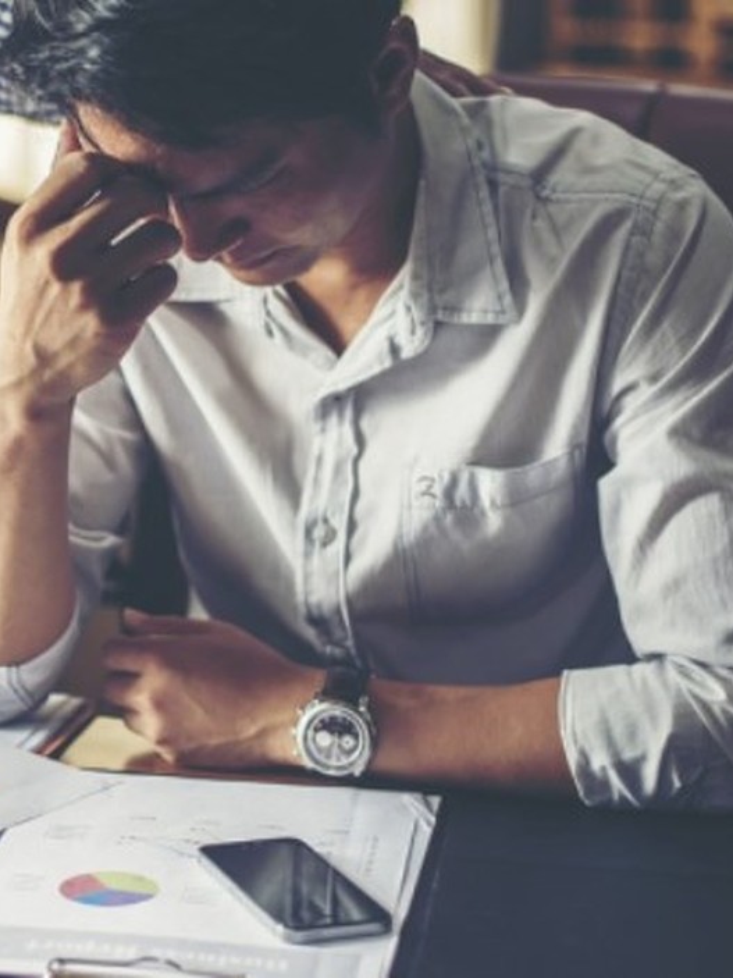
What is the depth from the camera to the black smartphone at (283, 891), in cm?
115.9
